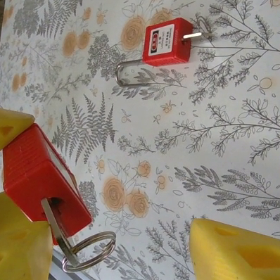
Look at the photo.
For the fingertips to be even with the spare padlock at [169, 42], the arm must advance 7.9 inches.
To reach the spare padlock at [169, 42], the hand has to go right.
